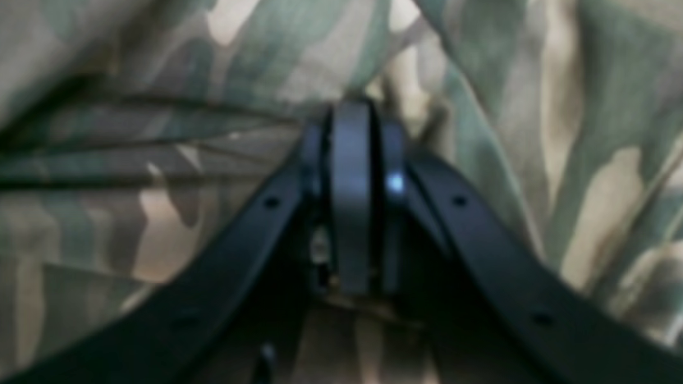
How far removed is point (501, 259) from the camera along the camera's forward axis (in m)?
0.067

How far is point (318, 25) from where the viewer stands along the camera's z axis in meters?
0.107

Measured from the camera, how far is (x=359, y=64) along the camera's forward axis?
0.344ft

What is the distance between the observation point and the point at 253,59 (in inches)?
4.29

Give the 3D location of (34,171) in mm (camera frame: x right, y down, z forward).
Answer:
(-78, -5, 119)

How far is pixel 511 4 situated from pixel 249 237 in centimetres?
8.3

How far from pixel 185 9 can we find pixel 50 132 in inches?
1.88

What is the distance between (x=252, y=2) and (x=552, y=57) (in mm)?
75

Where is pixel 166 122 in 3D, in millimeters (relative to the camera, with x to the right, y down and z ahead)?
(-44, -18, 116)

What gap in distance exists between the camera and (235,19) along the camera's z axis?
0.357ft

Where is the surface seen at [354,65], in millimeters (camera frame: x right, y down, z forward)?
(3, -30, 105)

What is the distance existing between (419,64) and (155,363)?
0.265 feet

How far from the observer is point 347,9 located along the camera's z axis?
0.106 m

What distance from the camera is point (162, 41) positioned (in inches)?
4.39

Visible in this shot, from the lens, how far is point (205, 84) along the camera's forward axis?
0.111 meters

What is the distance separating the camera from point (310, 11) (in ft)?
0.350
